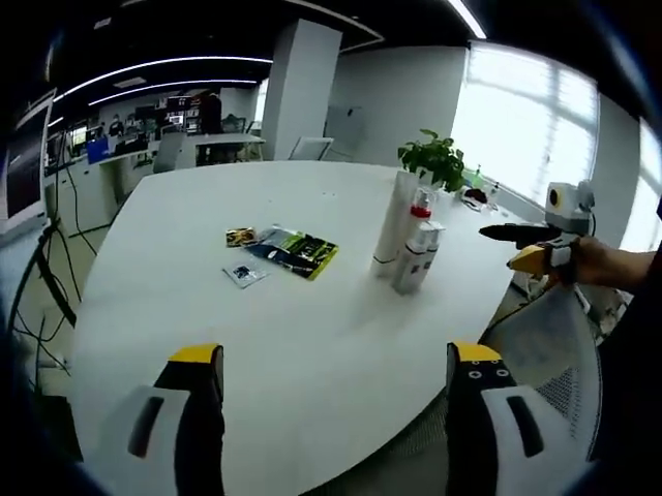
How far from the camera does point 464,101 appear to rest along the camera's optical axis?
183.3 cm

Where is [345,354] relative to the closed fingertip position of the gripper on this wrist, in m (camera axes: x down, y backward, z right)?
(0.081, -0.121, 0.015)

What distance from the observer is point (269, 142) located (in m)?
2.726

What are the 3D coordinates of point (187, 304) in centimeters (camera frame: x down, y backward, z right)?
(8.2, -25.4, -21.3)

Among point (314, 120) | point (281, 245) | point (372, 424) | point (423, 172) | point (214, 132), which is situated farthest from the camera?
point (214, 132)

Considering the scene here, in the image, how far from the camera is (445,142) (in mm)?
1028

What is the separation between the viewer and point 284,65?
6.848ft

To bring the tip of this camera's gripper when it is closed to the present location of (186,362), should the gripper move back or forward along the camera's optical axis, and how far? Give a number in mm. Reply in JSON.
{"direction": "back", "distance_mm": 52}

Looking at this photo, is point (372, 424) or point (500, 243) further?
point (500, 243)

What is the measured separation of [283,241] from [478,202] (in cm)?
147.4

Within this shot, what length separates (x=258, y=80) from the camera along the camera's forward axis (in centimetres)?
459.4

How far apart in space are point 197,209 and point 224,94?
635.6 centimetres

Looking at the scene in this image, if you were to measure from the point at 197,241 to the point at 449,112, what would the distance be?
9.296ft

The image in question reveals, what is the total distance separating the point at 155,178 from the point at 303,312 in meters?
0.953

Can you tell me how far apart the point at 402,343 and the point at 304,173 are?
0.856 metres

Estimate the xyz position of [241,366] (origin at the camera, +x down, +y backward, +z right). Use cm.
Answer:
(13.4, -20.4, -10.7)

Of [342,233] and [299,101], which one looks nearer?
[342,233]

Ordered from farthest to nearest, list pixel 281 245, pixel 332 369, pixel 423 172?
1. pixel 423 172
2. pixel 281 245
3. pixel 332 369

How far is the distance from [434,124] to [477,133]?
1.854ft

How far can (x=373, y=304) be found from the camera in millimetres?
329

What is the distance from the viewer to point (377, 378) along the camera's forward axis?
0.220m

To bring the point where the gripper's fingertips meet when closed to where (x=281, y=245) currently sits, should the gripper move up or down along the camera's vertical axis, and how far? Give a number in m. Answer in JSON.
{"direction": "up", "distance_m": 0.054}

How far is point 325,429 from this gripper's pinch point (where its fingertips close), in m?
0.135

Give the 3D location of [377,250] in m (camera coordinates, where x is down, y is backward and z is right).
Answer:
(0.005, -0.372, 0.070)

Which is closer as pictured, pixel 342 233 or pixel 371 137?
pixel 342 233

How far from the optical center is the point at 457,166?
94.4 centimetres

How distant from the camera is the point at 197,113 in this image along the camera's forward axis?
11.165 ft
